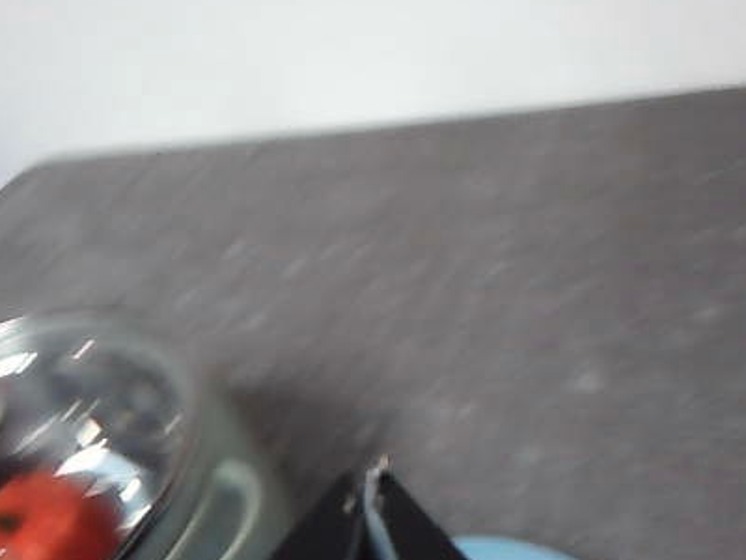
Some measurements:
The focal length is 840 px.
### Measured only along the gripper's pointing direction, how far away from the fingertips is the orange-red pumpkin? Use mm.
approximately 226 millimeters

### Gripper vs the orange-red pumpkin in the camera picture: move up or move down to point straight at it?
down

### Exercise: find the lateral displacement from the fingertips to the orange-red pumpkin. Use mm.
158 millimeters left

